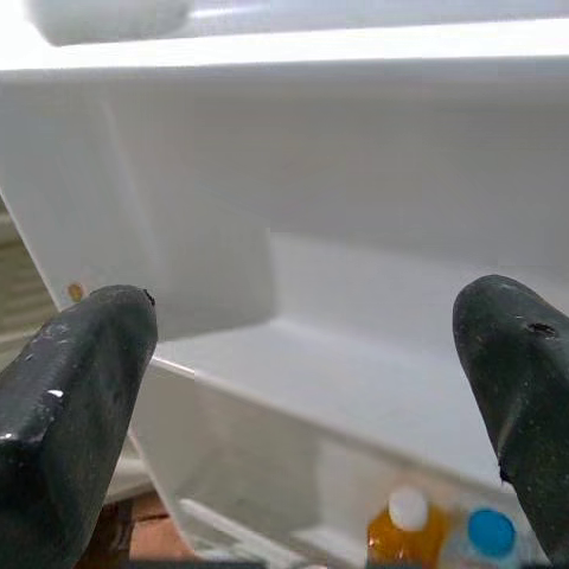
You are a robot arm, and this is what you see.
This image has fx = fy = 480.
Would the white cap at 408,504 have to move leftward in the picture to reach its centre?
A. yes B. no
A
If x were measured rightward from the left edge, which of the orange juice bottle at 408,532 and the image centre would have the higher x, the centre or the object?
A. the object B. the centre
A
